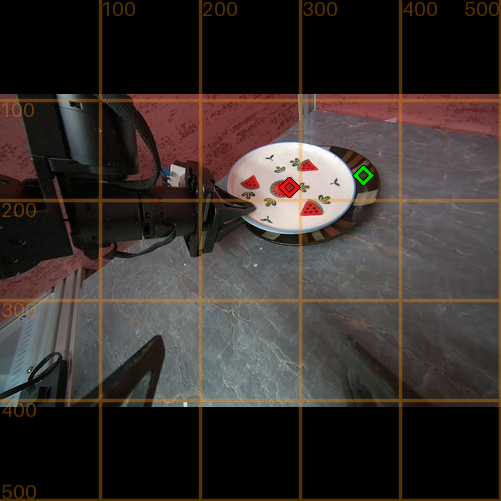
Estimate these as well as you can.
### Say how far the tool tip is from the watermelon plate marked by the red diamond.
approximately 26.2 centimeters

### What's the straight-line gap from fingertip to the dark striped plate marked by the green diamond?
approximately 30.1 centimeters

